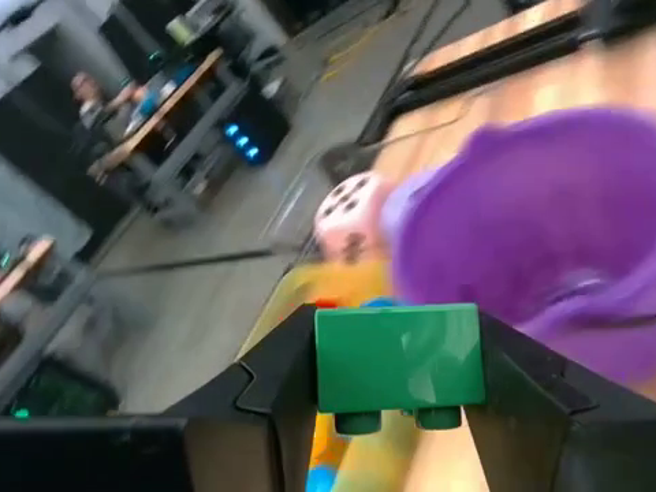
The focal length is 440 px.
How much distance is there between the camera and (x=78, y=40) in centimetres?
393.4

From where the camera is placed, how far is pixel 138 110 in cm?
334.5

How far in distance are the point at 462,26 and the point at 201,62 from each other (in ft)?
6.83

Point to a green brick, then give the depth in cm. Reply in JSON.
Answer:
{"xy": [399, 358], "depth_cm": 8.3}

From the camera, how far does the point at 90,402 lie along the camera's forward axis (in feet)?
8.29

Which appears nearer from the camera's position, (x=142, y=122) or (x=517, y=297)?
(x=517, y=297)

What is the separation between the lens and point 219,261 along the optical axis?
3053 mm

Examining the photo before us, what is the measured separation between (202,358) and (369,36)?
3.45 m

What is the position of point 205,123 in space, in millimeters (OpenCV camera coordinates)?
(-961, -968, 3559)

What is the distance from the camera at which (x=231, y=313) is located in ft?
8.14

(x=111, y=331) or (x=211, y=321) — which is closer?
(x=211, y=321)

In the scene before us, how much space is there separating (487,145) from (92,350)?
12.174 feet

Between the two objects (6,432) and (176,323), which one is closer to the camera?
(6,432)

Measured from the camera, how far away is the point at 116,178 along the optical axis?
3.50 m

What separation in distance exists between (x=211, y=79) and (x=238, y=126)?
0.53 metres

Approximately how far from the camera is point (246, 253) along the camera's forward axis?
2853mm

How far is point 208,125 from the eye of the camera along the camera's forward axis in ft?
11.70

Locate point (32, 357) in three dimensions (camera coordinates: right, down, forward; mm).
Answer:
(-1582, 598, 2431)
